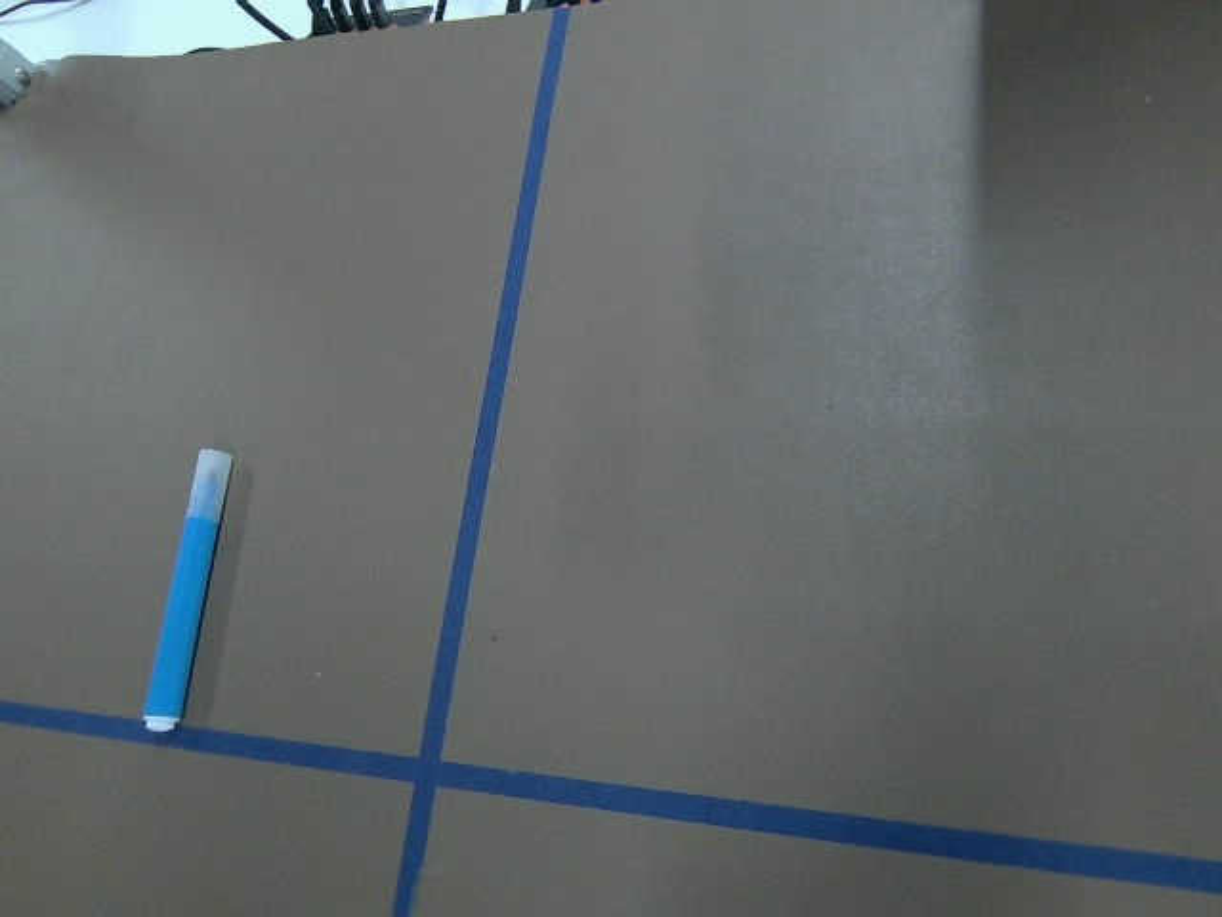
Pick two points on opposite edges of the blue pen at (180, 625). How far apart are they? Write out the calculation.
Actual size ≈ 13.3 cm
Endpoints: (160, 730), (215, 451)
Size in the image = √((215 − 160)² + (730 − 451)²) = 284 px
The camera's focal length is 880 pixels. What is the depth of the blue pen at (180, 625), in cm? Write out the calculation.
Distance = focal length × actual size ÷ size in the image = 880 × 13.3 ÷ 284 = 41.2 cm
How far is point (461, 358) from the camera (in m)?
0.431
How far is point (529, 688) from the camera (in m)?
0.370
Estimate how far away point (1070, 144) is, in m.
0.385
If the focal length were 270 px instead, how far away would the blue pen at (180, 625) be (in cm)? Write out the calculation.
Distance = focal length × actual size ÷ size in the image = 270 × 13.3 ÷ 284 = 12.6 cm
